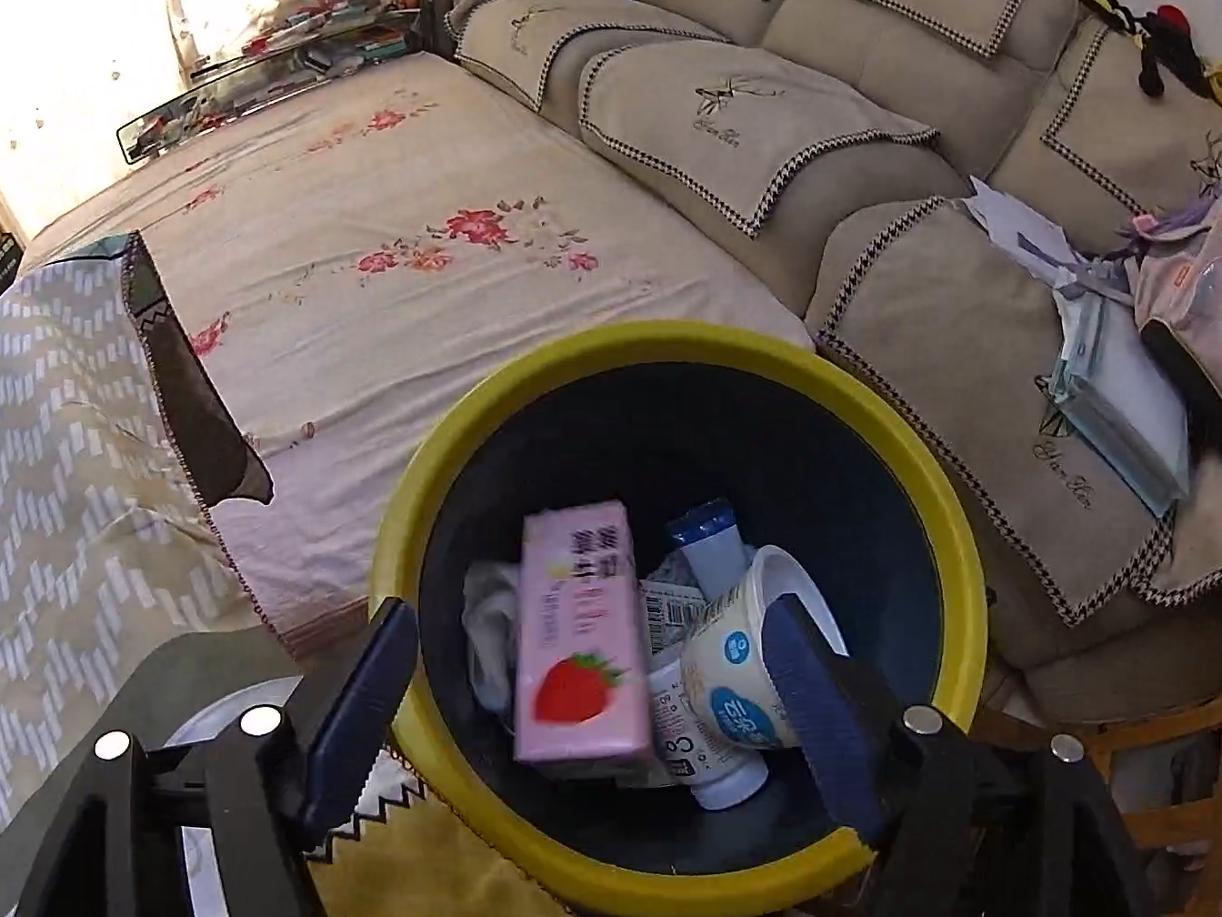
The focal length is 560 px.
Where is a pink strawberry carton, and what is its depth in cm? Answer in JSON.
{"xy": [585, 641], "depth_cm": 22.1}
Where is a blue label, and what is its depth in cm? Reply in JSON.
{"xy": [739, 669], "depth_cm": 19.6}
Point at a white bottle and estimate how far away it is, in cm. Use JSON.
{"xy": [726, 778], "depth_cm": 22.9}
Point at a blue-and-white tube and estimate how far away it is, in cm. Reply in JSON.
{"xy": [712, 550], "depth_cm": 32.2}
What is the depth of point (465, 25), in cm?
137.8
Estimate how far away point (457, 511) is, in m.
0.215
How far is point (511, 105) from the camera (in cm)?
135.9
